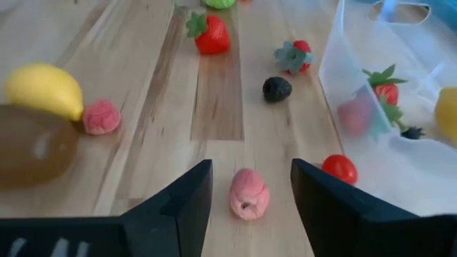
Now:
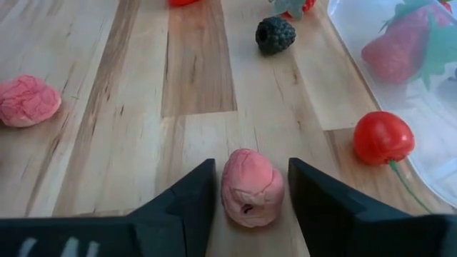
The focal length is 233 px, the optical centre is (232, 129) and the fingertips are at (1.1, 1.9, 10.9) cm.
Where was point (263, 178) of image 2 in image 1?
[257, 188]
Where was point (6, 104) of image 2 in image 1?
[93, 119]
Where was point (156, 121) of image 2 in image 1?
[186, 142]
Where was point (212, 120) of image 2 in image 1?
[226, 146]
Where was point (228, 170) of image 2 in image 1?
[236, 181]
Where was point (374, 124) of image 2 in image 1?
[334, 163]
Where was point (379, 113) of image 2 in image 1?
[338, 156]
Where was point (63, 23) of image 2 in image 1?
[121, 58]
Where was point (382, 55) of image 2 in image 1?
[350, 114]
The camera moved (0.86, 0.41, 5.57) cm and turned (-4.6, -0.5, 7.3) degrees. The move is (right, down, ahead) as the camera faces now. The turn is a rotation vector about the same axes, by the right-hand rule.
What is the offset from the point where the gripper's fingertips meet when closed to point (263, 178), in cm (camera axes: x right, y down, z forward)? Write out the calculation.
In image 1: (257, 188)
Lens distortion: small
Without the rotation = (257, 188) rotated by (4.6, 0.5, -7.3) degrees = (265, 165)
Disparity in y = 165 - 178 = -13 px
Pixels from centre = 165 - 129 = 36 px
Depth = (focal length * move down - pixels from centre * move ahead) / disparity = (233 * 0.41 - 36 * 5.57) / (-13) = (95.53 - 200.52) / (-13) = -104.99 / (-13) = 8.1 cm
Right of the camera = (x - centre x) * depth / focal length = (263 - 232) * 8.1 / 233 = 1.1 cm
Down from the camera = (y - centre y) * depth / focal length = (178 - 129) * 8.1 / 233 = 1.7 cm
Offset = (right, down, depth) - fingertips = (1.1, 1.7, 8.1) - (1.1, 1.9, 10.9) = (0.0, -0.2, -2.8) cm
Between the fingers? maybe
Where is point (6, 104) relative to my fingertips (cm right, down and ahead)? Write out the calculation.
In image 1: (93, 119)
Lens distortion: small
Without the rotation = (93, 119) rotated by (4.6, 0.5, -7.3) degrees = (94, 118)
Disparity in x = 94 - 6 = 88 px
Pixels from centre = 94 - 232 = -138 px
Depth = (focal length * move right - pixels from centre * move ahead) / disparity = (233 * 0.86 - (-138) * 5.57) / 88 = (200.38 - (-768.66)) / 88 = 969.04 / 88 = 11.0 cm
Right of the camera = (x - centre x) * depth / focal length = (6 - 232) * 11.0 / 233 = -10.7 cm
Down from the camera = (y - centre y) * depth / focal length = (104 - 129) * 11.0 / 233 = -1.2 cm
Offset = (right, down, depth) - fingertips = (-10.7, -1.2, 11.0) - (1.1, 1.9, 10.9) = (-11.8, -3.1, 0.1) cm
Between the fingers? no
